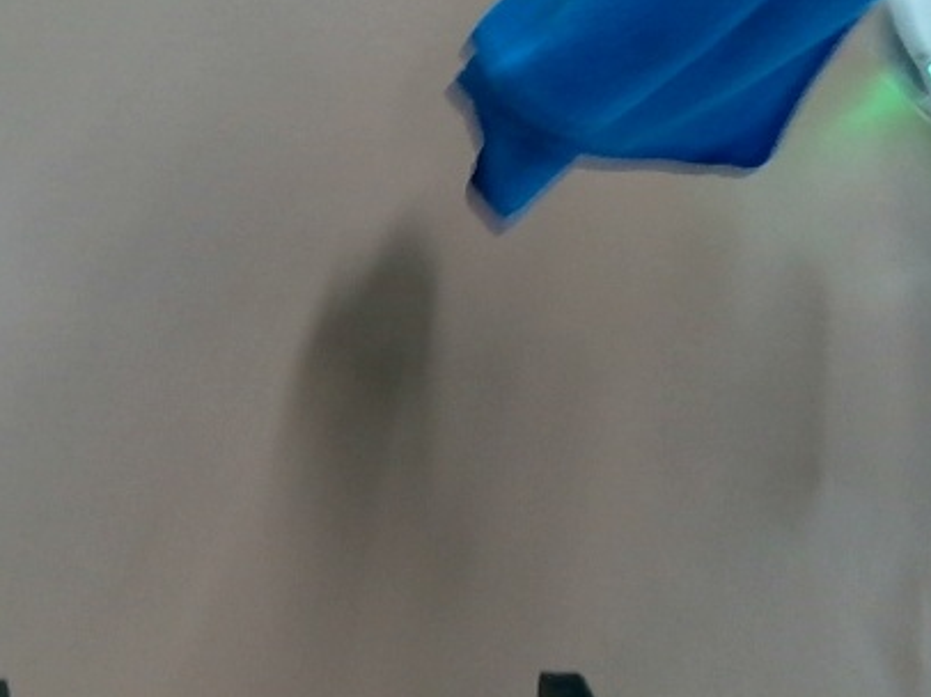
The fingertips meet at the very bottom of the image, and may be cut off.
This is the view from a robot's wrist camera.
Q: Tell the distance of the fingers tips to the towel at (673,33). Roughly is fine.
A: 27 cm
